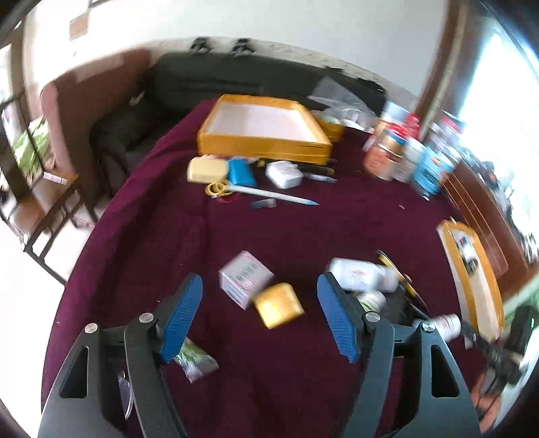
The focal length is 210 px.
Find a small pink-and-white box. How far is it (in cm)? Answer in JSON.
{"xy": [244, 278], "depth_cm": 18.0}
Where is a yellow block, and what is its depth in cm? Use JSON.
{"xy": [278, 305], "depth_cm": 17.9}
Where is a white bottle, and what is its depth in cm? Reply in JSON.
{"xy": [362, 275], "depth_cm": 20.4}
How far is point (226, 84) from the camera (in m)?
1.153
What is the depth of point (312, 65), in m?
1.195
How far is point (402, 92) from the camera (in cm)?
124.0
